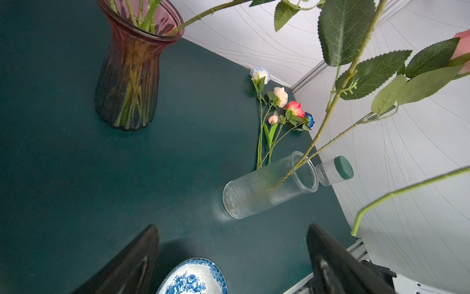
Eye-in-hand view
If I slice the image with a vertical cut through the gripper, which piece, right or left, would not contain the dark vase at pixel <126, 92>? Return JSON.

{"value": "right"}

As seen from the camera, a string stretched from the gripper to the dark vase at pixel <126, 92> would run in which direction, right or left? Return JSON.

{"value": "left"}

